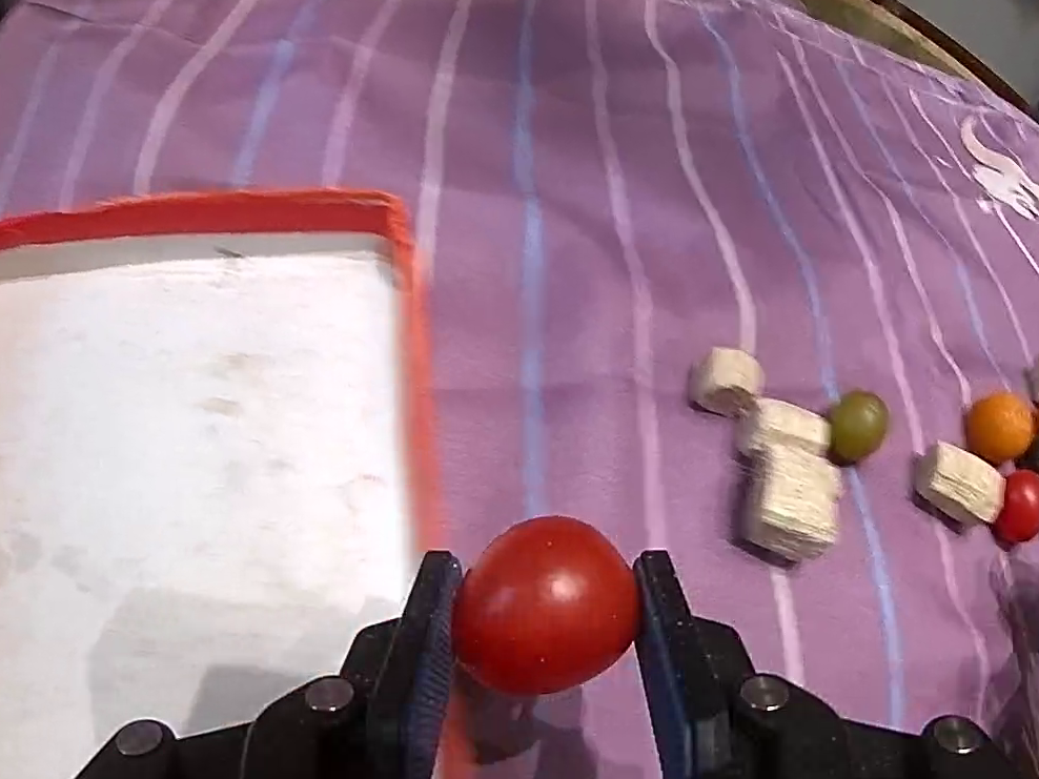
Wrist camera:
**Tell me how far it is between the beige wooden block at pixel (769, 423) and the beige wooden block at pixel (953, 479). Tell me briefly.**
It comes to 87 mm.

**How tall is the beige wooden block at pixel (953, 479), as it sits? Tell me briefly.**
It stands 21 mm high.

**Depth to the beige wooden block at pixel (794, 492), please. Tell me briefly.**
Its depth is about 190 mm.

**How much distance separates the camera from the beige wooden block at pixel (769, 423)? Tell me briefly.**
Estimated at 212 mm.

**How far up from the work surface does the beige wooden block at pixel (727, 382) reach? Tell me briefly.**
I'd say 17 mm.

